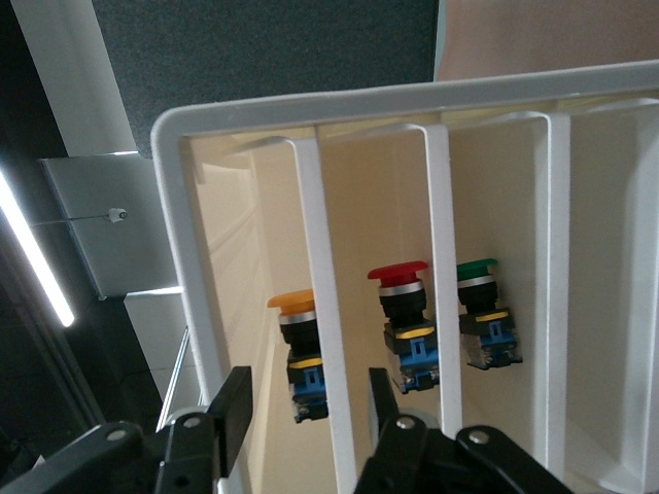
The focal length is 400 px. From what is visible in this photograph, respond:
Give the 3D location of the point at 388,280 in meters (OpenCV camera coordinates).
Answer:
(0.035, 0.018, 0.252)

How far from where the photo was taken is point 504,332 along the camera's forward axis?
0.925 ft

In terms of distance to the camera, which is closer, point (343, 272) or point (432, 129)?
point (432, 129)

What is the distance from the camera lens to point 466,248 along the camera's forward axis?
1.063ft

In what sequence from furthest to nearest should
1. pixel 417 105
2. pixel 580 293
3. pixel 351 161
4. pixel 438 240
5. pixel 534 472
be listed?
pixel 580 293, pixel 351 161, pixel 438 240, pixel 417 105, pixel 534 472

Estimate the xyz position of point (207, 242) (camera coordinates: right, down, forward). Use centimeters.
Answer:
(-6.5, -0.5, 20.6)

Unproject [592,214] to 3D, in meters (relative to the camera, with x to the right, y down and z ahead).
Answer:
(0.170, -0.024, 0.259)

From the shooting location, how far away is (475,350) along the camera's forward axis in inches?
11.38

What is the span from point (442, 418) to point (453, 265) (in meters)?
0.095

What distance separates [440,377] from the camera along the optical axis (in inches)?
9.03

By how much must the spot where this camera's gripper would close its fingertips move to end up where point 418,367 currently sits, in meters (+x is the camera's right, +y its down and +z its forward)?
(0.062, 0.008, 0.075)

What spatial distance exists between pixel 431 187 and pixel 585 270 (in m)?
0.147

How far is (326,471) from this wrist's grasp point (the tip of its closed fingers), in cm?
12.6

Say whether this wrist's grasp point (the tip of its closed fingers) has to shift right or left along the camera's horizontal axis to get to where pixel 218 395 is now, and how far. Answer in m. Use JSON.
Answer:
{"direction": "left", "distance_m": 0.028}

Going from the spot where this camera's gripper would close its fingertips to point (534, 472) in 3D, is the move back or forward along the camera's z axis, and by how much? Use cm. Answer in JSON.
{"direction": "back", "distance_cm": 7.0}

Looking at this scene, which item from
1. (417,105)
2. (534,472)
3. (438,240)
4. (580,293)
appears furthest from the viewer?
(580,293)

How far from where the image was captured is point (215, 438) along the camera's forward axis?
0.381 feet

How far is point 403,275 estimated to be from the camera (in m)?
0.249

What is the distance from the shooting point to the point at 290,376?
23.9 cm

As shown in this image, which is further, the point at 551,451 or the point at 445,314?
the point at 551,451

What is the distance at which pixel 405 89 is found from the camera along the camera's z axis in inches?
7.43

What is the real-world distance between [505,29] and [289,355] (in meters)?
0.394

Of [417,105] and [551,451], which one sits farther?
[551,451]

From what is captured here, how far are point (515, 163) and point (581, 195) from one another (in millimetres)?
47

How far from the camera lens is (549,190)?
21.8cm

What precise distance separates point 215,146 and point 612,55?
0.283 meters

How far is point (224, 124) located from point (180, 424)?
12.9cm
